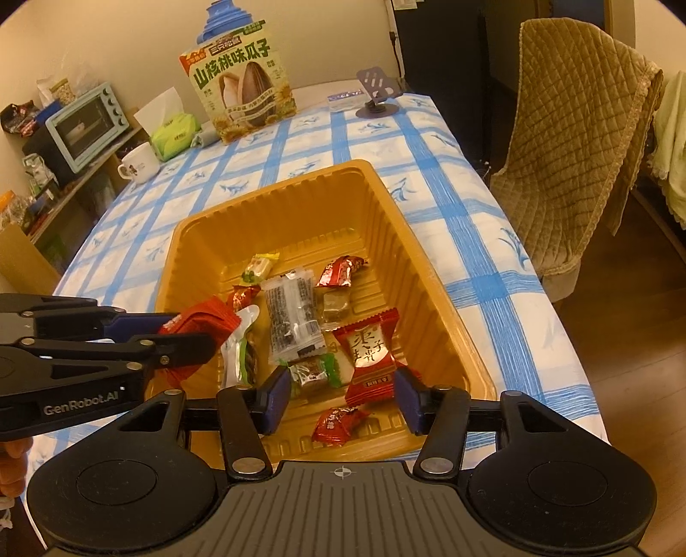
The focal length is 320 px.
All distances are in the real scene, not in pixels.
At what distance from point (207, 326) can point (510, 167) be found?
38.27 inches

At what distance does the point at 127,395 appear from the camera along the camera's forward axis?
4.20 inches

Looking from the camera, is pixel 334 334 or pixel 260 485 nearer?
pixel 260 485

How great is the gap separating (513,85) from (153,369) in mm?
3241

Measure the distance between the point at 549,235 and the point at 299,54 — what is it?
1127mm

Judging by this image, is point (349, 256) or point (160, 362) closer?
point (160, 362)

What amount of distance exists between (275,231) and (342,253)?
0.08m

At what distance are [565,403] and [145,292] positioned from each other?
1.509 ft

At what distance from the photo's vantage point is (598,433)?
6.43 inches

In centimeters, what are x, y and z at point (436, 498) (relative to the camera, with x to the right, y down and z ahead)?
(1.7, 3.6, 4.7)

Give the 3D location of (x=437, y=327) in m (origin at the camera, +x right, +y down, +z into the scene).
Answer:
(0.055, 0.018, 0.181)

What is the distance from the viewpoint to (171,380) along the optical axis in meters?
0.17

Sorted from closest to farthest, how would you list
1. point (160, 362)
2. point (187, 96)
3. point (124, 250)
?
point (160, 362), point (124, 250), point (187, 96)

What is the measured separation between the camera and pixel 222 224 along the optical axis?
317 mm

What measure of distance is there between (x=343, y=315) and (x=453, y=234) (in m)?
0.14

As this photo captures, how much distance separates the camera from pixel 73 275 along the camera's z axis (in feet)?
1.57

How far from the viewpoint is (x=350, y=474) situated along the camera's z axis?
0.180ft

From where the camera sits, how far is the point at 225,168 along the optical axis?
0.54 metres

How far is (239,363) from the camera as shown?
23.4cm

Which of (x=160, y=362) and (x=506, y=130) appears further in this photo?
(x=506, y=130)

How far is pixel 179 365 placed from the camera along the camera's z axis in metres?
0.15

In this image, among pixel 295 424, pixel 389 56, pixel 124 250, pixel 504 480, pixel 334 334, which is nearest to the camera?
pixel 504 480

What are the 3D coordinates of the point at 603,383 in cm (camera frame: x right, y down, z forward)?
(89.1, 29.6, 79.0)
